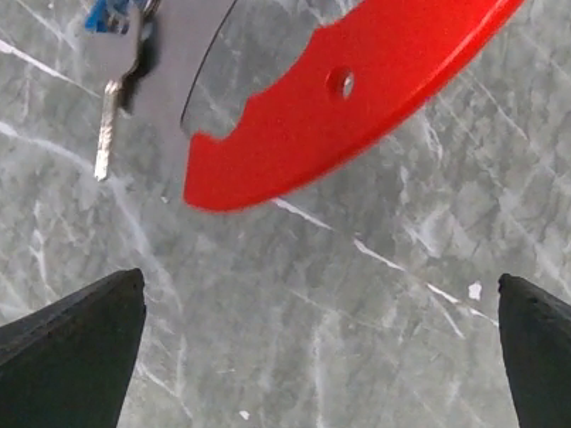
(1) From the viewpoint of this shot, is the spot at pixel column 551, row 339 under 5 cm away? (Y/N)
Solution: N.
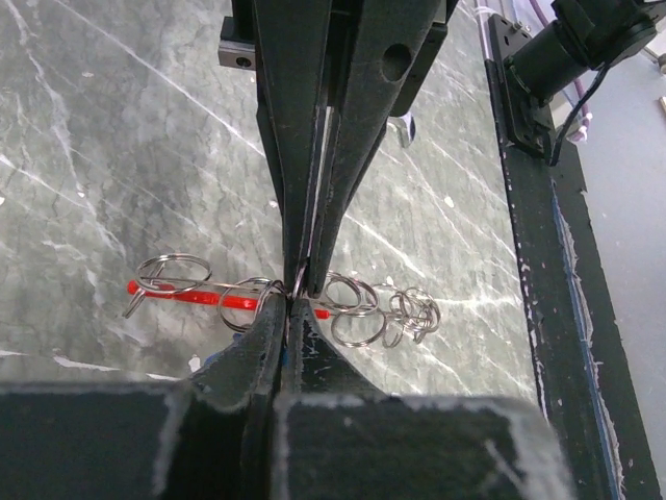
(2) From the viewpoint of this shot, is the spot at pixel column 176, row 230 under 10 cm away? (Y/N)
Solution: N.
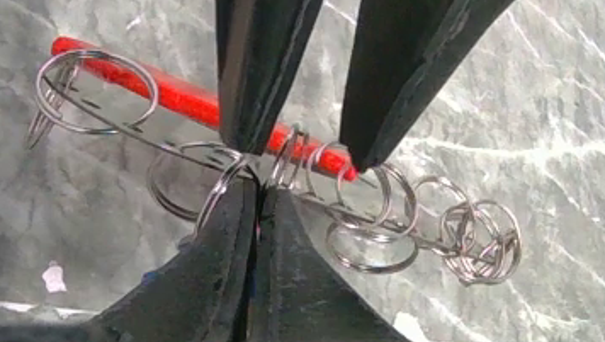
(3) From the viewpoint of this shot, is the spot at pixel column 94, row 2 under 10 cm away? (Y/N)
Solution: N.
